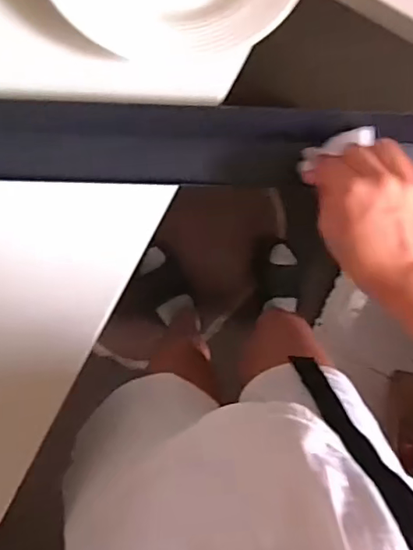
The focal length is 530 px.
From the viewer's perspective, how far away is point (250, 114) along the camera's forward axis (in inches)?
17.77

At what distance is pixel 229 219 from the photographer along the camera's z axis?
3.879 feet

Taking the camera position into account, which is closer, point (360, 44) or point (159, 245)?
point (360, 44)

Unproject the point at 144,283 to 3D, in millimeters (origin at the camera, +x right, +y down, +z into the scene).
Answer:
(-136, 15, 1167)

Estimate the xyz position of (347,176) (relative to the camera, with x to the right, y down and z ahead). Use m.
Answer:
(0.105, -0.074, 0.392)

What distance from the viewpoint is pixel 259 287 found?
122.6cm

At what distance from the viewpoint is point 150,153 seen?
0.459 meters

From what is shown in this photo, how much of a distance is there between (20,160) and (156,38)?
0.539 ft

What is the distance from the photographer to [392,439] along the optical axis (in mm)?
1248

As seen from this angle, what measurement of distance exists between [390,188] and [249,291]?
33.51 inches

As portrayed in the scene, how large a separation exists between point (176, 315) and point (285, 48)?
593mm

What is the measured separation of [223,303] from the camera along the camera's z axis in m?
1.229

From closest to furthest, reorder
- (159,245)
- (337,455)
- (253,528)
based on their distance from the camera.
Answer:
1. (253,528)
2. (337,455)
3. (159,245)

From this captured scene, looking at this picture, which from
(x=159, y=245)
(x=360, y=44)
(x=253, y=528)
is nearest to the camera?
(x=253, y=528)

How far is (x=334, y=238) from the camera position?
41.1cm

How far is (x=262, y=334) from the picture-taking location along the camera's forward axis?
817 mm

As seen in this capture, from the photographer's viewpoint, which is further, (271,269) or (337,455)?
(271,269)

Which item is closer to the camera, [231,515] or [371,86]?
[231,515]

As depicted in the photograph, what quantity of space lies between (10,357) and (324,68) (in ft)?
2.050

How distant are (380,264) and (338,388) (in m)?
0.246

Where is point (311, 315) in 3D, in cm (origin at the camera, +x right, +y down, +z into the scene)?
(23.4, 8.5, 122.6)

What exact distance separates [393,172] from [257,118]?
0.127 meters

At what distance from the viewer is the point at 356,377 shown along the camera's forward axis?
126.9cm
